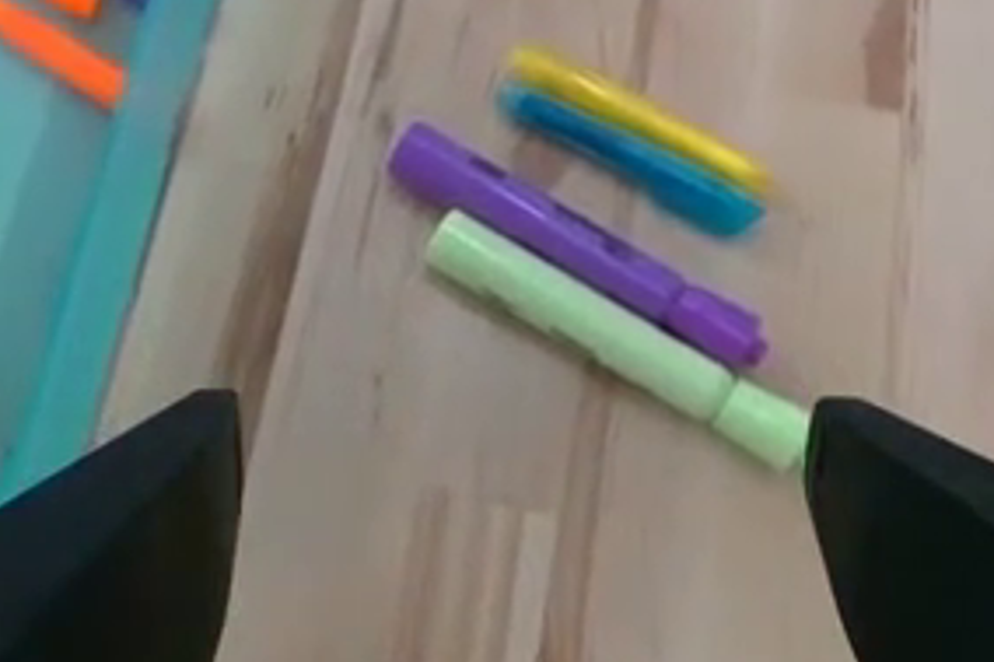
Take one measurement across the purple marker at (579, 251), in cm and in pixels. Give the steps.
True size ~ 12.1 cm
Opposite edges: (396, 144), (762, 358)
Size in pixels = sqrt((762 - 396)**2 + (358 - 144)**2) = 424 px
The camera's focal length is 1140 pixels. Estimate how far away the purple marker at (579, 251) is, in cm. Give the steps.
Depth = focal length * true size / size in pixels = 1140 * 12.1 / 424 = 32.5 cm
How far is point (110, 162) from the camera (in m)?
0.282
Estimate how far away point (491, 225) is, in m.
0.331
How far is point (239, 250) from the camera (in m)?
0.338
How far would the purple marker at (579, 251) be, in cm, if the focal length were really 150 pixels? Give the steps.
Depth = focal length * true size / size in pixels = 150 * 12.1 / 424 = 4.3 cm
